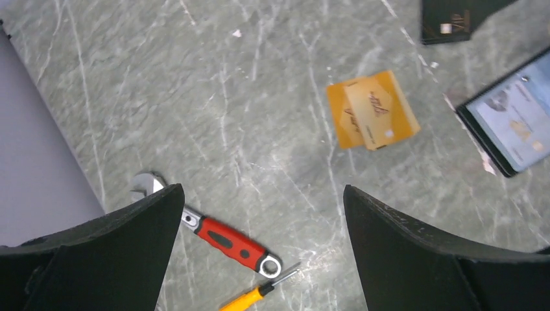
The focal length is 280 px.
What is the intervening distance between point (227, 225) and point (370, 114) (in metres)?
0.249

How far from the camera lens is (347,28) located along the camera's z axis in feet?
1.176

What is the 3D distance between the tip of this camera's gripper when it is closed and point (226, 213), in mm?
272

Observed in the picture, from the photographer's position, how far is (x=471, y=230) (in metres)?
0.346

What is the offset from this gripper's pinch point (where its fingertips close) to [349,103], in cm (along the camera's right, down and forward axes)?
(10.3, -8.6, 20.9)

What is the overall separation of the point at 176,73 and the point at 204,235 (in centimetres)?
23.8

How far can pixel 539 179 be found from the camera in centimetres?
32.8

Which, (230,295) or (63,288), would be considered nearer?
(63,288)

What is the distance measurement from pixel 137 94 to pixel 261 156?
214 mm

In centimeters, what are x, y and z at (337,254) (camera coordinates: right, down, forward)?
(8.6, 13.2, 37.9)

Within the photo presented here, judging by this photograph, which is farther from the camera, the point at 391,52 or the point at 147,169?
the point at 147,169

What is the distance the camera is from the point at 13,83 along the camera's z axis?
1.468 ft

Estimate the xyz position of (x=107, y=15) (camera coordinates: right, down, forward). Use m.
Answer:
(-0.254, -0.216, 0.424)

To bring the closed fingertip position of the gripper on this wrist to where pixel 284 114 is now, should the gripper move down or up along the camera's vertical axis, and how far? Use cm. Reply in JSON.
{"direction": "up", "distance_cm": 7.6}

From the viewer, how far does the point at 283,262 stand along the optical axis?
39.5 centimetres

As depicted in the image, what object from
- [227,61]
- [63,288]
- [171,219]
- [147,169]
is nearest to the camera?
[63,288]

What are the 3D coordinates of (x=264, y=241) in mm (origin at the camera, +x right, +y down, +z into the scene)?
(-14, 121, 398)

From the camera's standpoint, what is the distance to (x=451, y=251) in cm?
6.6

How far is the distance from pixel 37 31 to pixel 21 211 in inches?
11.57

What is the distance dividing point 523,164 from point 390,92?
0.561ft

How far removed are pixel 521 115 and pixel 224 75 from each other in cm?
36.8

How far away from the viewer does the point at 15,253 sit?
0.057 meters

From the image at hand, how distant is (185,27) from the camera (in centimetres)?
40.0

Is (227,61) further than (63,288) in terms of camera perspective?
Yes

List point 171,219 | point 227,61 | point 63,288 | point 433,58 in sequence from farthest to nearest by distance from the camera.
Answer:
1. point 227,61
2. point 433,58
3. point 171,219
4. point 63,288

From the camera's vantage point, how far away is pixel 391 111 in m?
0.348

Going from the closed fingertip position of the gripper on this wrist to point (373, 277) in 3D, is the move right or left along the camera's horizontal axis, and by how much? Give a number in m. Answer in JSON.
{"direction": "right", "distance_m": 0.044}
